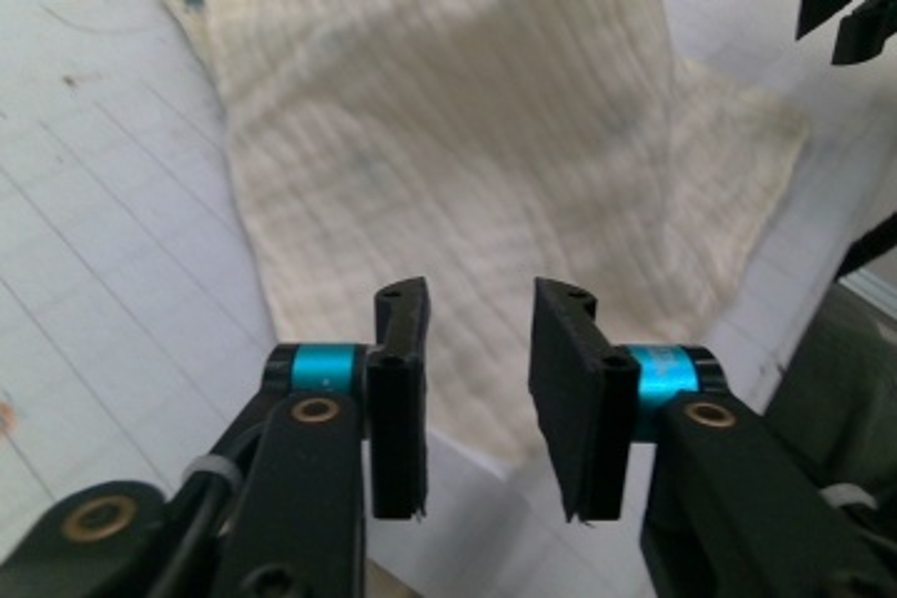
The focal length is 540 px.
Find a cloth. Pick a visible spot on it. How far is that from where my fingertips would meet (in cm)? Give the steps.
Where the fingertips would meet: at (474, 334), depth ≈ 11.4 cm
Cloth: at (452, 183), depth ≈ 18.1 cm
Forward = object depth - fingertip depth = 18.1 - 11.4 = 6.7 cm
Right of the fingertips ≈ -0.2 cm
Down from the fingertips ≈ -4.6 cm
Total distance = √(forward² + right² + down²) = √(6.7² + (-0.2)² + (-4.6)²) = 8.1 cm
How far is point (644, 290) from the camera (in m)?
0.18
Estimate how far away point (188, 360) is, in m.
0.15
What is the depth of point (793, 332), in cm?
18.9
